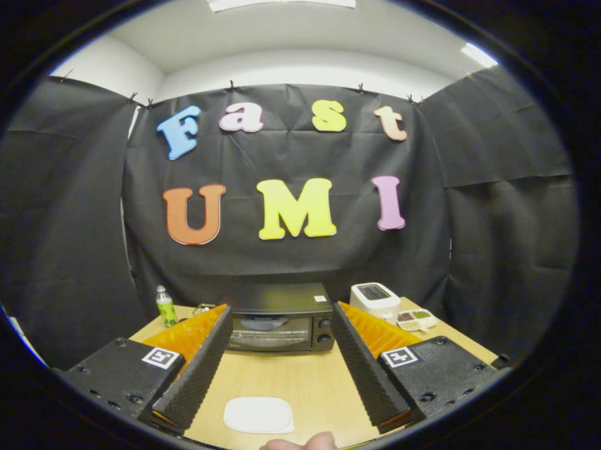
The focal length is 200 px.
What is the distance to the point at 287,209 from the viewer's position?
90.8cm

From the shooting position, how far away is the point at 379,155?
0.976 m

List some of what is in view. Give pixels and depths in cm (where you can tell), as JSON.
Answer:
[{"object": "toaster oven", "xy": [280, 319], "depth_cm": 45.0}, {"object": "white flat plate", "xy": [259, 415]}, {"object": "green label", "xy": [165, 307], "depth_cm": 52.3}, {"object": "white divided dish", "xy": [417, 320], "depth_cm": 56.4}, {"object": "white pop-up toaster", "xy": [375, 300], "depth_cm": 53.6}, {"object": "wooden table", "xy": [308, 380], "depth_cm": 35.6}]

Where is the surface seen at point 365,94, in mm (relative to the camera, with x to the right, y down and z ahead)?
(444, -981, 1024)

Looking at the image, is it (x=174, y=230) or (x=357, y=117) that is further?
(x=357, y=117)

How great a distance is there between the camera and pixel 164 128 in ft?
2.816

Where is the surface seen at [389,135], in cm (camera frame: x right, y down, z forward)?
(51.3, -58.6, 98.7)

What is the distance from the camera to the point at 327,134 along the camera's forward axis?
38.32 inches

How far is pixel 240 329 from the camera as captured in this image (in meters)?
0.463

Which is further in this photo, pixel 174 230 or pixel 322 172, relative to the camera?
pixel 322 172

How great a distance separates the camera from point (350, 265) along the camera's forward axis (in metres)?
0.889

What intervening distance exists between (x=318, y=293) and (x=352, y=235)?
421mm

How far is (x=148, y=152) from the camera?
2.731 ft

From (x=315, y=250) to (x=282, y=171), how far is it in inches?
17.64

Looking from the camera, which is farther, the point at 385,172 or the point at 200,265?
the point at 385,172

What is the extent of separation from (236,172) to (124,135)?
0.745 meters

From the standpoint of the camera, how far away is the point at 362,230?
91.0 cm

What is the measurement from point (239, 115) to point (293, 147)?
0.377 metres
